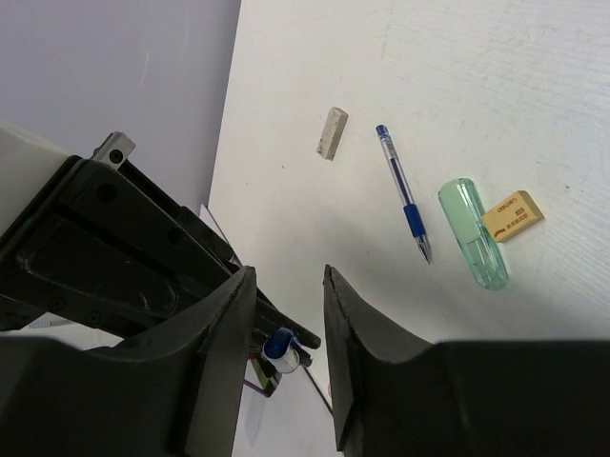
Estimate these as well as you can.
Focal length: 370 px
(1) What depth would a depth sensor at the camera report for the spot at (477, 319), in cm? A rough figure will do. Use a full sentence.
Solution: The spot at (477, 319) appears at a camera distance of 28 cm.
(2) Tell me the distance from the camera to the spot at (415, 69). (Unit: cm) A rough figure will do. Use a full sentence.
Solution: The spot at (415, 69) lies at roughly 32 cm from the camera.
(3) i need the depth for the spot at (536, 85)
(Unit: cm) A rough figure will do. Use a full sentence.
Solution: The distance between the lens and the spot at (536, 85) is 24 cm.
